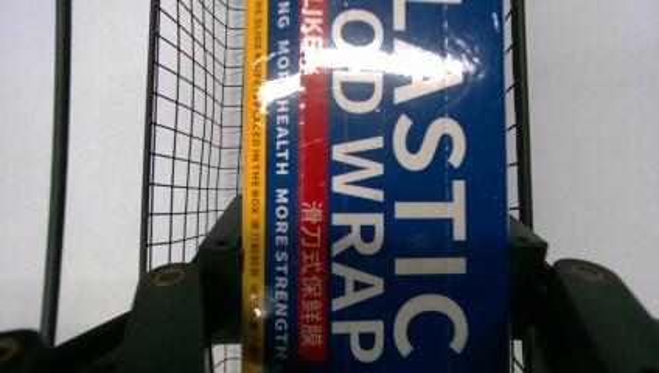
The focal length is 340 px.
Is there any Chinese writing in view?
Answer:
Yes, there are Chinese characters in view.
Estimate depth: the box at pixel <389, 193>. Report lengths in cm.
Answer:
about 5.7cm
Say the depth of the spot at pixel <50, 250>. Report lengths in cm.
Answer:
about 9.7cm
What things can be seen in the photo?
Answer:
A box of plastic food wrap, a dark wire mesh basket, the dark gripper fingers and a pale surface are in view.
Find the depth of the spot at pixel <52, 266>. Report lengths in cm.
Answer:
about 9.6cm
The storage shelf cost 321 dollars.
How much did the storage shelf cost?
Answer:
The storage shelf cost 321 dollars.
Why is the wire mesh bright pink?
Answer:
The wire mesh isn't bright pink; it is dark, close to black.
